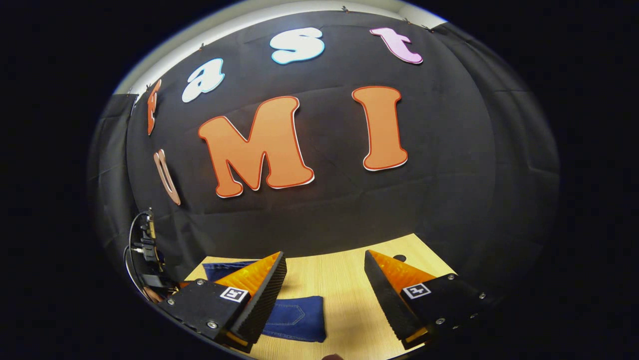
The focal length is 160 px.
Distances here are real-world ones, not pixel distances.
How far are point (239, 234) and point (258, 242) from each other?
86 mm

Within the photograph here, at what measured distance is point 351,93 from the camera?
0.396 meters

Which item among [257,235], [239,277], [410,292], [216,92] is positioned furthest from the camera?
[257,235]

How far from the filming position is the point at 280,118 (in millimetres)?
412

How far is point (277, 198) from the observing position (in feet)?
1.675

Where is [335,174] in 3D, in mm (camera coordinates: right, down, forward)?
(45, -34, 489)

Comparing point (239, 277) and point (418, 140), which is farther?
point (418, 140)

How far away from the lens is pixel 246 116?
406 millimetres

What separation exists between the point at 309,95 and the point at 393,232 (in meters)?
0.678

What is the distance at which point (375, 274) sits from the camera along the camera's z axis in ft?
0.353

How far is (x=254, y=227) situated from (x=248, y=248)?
0.152m

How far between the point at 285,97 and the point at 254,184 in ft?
1.046

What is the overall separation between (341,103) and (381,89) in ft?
0.485

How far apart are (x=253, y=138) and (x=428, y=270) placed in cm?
76.4

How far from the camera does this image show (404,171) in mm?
502

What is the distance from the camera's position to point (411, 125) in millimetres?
438

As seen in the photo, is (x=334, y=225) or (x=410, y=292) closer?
(x=410, y=292)

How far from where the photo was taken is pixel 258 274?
9.8 cm

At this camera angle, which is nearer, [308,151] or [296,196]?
[308,151]

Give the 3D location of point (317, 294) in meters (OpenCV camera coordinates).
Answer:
(-0.012, 0.413, 0.411)

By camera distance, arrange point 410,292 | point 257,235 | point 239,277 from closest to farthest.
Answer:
point 410,292 < point 239,277 < point 257,235

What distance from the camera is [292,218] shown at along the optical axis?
21.51 inches

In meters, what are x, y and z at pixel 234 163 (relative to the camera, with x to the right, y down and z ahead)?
(-0.277, -0.075, 0.455)
